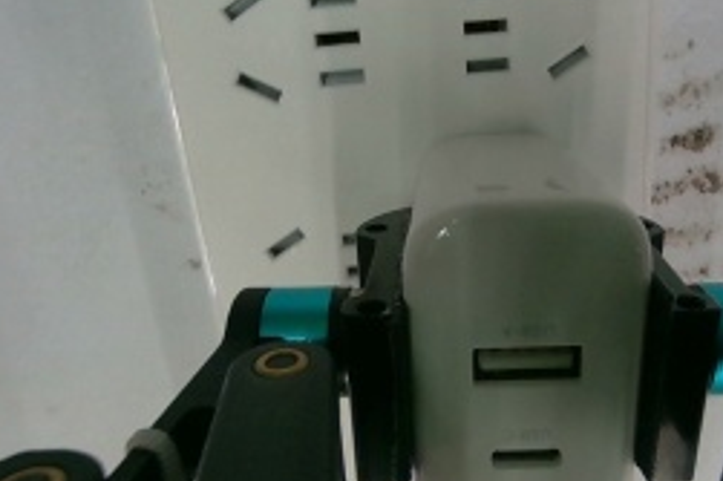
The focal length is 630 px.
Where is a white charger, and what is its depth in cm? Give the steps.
Position in the image: (525, 266)
Endpoints: (413, 342), (640, 342)
Size in the image = 640 - 413 = 227 px
Real size ≈ 2.9 cm
Distance from the camera = focal length · real size / size in the image = 630 · 2.9 / 227 = 8.0 cm
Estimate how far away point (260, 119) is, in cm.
10.9
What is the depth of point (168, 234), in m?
0.143
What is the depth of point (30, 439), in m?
0.158
